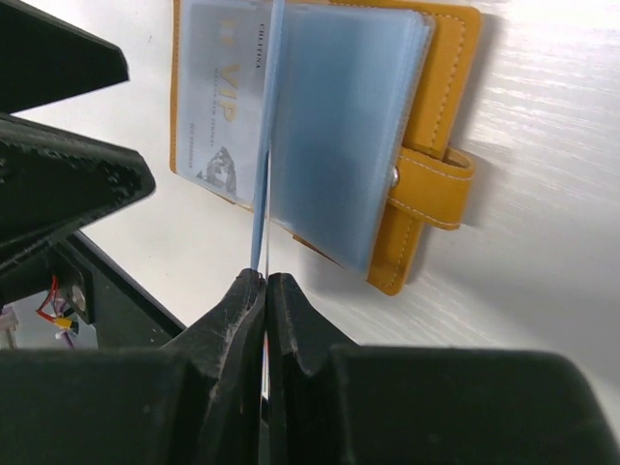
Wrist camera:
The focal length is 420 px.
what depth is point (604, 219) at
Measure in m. 0.130
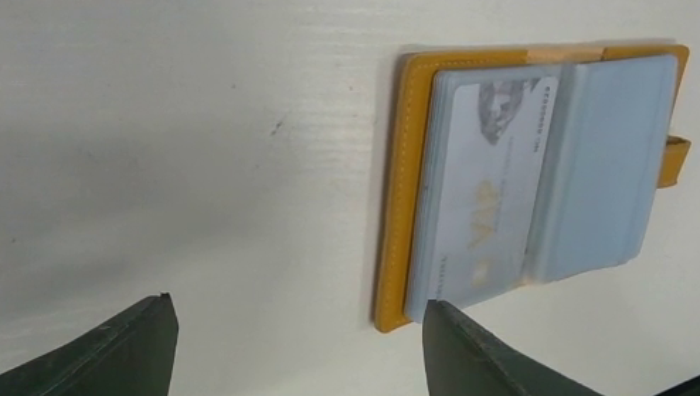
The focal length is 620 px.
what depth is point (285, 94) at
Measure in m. 0.185
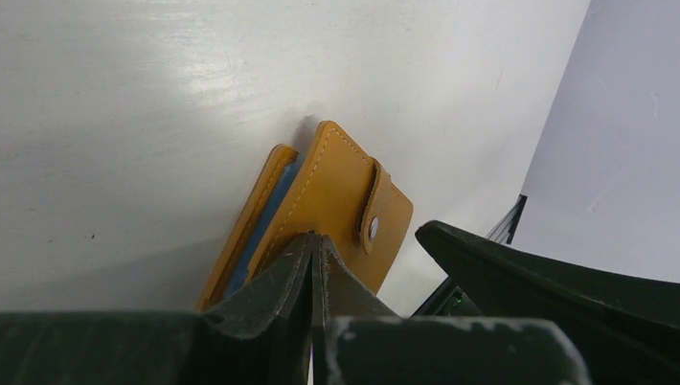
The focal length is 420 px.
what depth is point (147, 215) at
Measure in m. 0.108
